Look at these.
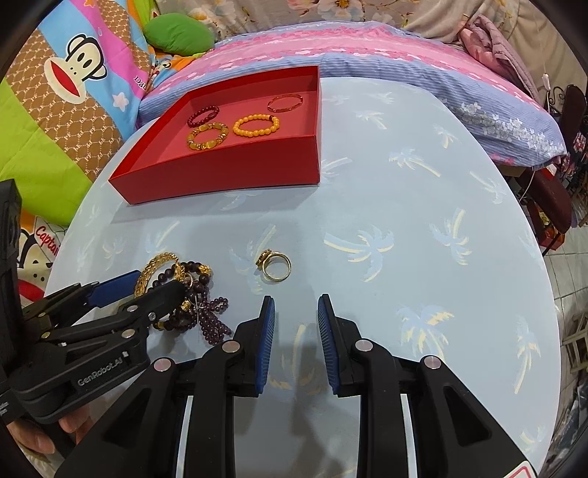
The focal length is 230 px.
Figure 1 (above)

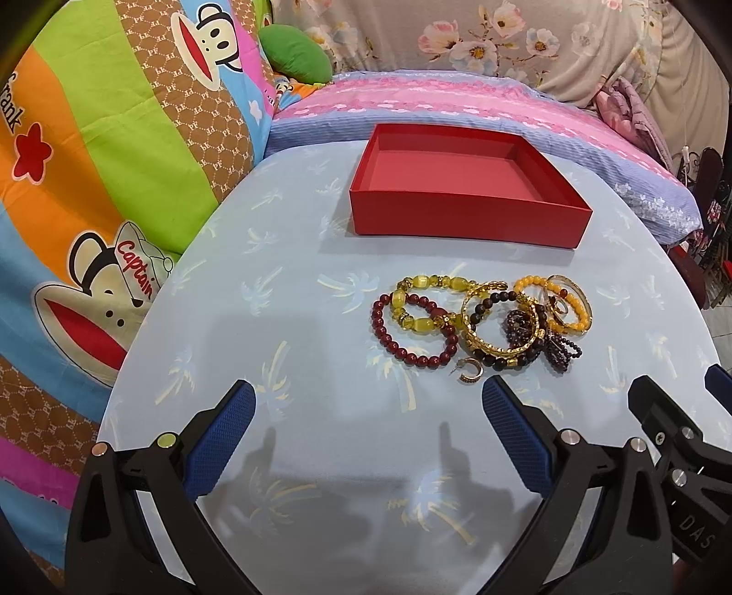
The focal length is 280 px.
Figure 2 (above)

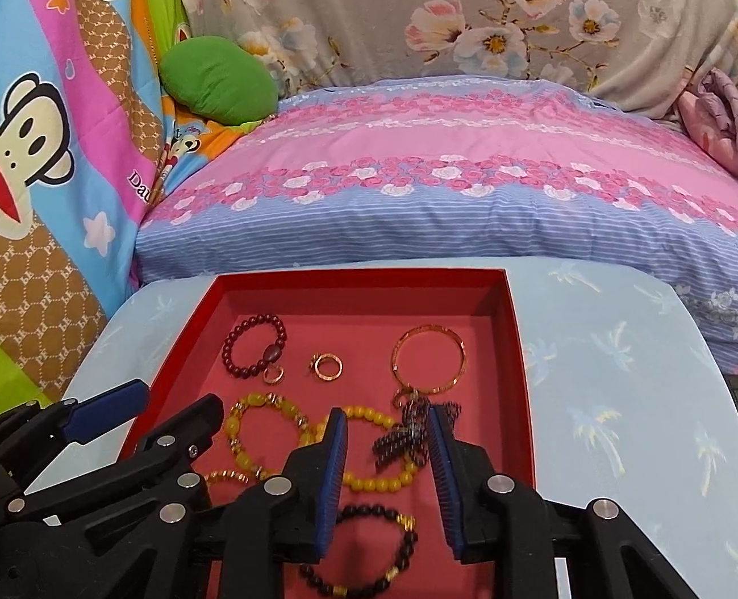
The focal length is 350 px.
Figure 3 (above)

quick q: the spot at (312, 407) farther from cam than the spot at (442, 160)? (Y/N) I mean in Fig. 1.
N

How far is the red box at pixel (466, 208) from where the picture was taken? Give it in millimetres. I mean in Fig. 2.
I'd estimate 231 mm.

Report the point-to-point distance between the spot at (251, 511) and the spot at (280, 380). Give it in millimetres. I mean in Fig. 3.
Straight line: 199 mm.

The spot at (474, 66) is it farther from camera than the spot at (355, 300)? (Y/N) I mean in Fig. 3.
Y

